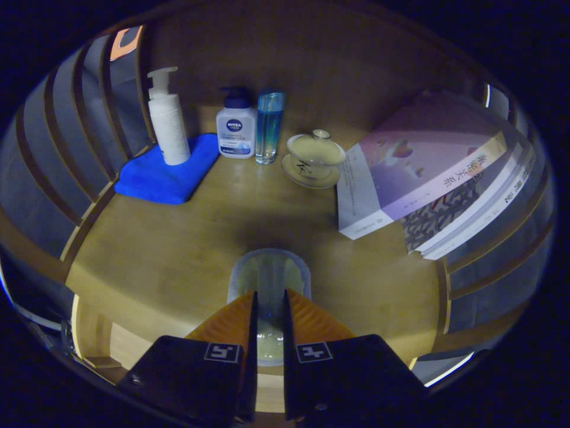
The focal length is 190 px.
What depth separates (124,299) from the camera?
12.8cm

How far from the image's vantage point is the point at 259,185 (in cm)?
25.8

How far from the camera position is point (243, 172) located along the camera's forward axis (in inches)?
10.70

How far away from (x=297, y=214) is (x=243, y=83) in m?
0.226

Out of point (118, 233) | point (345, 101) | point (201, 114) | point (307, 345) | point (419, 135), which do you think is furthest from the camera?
point (201, 114)

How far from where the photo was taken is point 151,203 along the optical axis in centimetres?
21.3

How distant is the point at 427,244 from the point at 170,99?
0.397 meters

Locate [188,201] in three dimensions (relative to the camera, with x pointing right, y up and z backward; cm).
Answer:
(-12.4, 1.9, -22.4)

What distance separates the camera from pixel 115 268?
147mm

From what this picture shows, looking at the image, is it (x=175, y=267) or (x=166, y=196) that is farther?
(x=166, y=196)

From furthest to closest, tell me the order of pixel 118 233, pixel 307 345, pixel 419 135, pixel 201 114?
1. pixel 201 114
2. pixel 118 233
3. pixel 419 135
4. pixel 307 345

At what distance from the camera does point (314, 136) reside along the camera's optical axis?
22.7 cm

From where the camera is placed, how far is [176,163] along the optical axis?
24.2cm

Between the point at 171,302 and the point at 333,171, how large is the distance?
270 mm

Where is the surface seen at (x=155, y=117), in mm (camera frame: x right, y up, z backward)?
(-168, 149, -177)

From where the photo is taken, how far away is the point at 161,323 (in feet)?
0.414

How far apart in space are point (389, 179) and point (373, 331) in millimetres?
188

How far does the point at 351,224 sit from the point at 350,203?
0.114 feet

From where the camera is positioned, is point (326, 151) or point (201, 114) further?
point (201, 114)

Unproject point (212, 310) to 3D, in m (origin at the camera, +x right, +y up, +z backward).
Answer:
(-0.066, -0.104, -0.149)

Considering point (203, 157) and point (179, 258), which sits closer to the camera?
point (179, 258)

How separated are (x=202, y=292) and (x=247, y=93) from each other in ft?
0.926

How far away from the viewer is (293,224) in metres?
0.225
